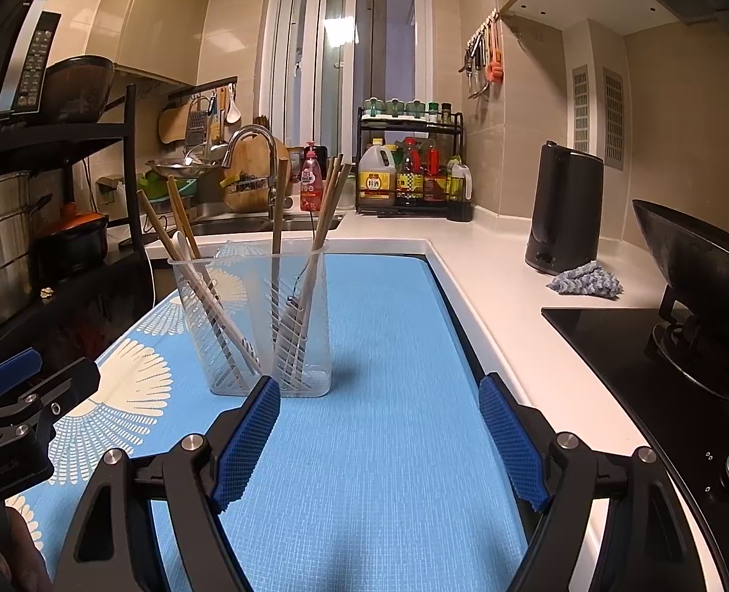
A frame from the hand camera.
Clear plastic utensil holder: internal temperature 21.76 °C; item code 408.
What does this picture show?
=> It shows a kitchen with a clear plastic utensil holder on a blue surface, seen from between the jaws of a gripper.
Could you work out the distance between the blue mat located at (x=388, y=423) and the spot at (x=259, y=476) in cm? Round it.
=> approx. 13cm
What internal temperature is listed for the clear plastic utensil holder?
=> The listed internal temperature is 21.76 °C.
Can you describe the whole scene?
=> A gripper with blue pads reaches over a blue covering with a white fan-like pattern, where a clear plastic holder contains chopsticks and other long utensils. Behind it are a sink with a curved faucet, a window, and a black rack of bottles and jars. A white counter on the right holds a tall black object and a crumpled cloth, next to a black cooktop with a dark wok.
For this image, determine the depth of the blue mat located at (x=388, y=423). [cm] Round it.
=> approx. 27cm
